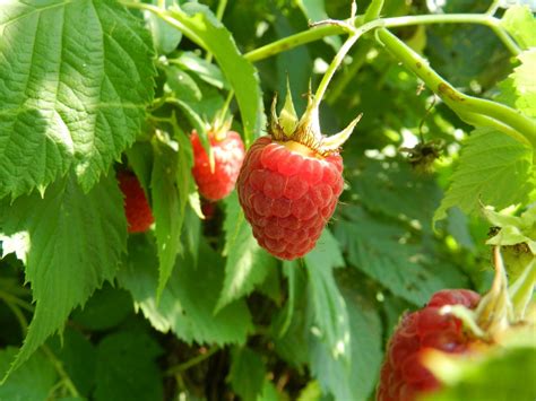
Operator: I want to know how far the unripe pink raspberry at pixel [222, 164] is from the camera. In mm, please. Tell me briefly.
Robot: Depth: 302 millimetres.
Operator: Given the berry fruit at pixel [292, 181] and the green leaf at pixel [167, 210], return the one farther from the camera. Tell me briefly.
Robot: The green leaf, by depth.
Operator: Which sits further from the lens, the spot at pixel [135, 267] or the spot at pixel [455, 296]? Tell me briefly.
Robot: Farther: the spot at pixel [135, 267]
